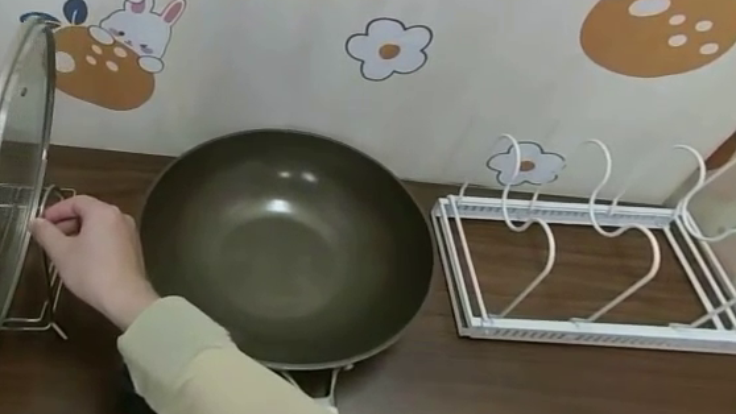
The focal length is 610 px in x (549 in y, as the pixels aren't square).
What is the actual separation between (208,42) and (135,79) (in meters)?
0.096

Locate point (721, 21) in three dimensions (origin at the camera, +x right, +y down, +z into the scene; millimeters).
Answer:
(324, -195, 628)

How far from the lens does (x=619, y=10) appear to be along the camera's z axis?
24.52 inches

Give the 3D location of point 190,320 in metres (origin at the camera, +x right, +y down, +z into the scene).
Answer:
(-0.126, 0.090, 0.435)

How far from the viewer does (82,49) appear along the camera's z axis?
1.941 feet

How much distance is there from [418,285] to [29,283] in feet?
1.334

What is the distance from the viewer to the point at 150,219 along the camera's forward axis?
2.068 ft

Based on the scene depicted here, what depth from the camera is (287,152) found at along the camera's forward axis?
0.681 meters

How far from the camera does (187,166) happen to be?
25.71 inches

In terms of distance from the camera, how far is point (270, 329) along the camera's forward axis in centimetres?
59.8

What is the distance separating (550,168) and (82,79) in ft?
1.895

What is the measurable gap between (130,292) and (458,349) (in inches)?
14.94

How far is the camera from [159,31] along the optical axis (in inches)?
22.39

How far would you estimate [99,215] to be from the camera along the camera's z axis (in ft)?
1.543

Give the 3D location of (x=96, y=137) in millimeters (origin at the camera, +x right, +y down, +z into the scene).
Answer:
(-327, -90, 693)

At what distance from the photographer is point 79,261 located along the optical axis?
44.4 cm

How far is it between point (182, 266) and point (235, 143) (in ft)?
0.518
